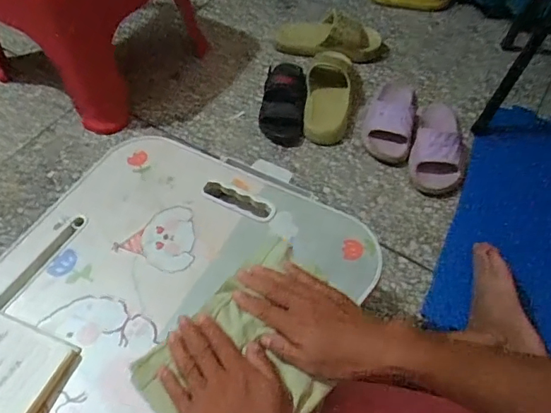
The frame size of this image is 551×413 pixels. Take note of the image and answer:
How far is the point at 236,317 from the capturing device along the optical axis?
48.0cm

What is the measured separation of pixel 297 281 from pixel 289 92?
50.5 centimetres

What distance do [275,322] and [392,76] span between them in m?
0.69

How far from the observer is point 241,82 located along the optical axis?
1019 mm

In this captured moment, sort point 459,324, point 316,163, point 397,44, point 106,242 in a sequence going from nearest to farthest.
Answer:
1. point 106,242
2. point 459,324
3. point 316,163
4. point 397,44

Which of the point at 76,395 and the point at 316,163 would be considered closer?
the point at 76,395

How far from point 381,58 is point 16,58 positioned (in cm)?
84.7

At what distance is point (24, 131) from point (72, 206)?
49.1cm

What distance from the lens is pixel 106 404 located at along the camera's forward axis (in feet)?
1.46

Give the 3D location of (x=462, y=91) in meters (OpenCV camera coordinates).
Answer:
(0.373, -0.229, 0.929)

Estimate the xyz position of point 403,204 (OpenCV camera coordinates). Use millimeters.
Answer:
(227, -4, 822)

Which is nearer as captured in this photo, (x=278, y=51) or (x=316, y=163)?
(x=316, y=163)

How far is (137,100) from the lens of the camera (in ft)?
3.19

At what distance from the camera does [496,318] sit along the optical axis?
0.64 m

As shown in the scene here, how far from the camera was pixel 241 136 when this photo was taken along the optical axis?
0.94m

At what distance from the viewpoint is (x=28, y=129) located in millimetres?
960

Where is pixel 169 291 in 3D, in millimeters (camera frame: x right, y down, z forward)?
(-117, 94, 513)

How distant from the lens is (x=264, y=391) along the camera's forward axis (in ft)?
1.43

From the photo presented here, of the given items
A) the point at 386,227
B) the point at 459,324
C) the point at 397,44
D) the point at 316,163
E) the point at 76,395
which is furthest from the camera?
the point at 397,44

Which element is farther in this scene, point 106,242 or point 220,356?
point 106,242

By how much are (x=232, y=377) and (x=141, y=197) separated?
0.27 meters

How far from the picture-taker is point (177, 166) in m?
0.61

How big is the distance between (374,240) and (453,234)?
0.30m
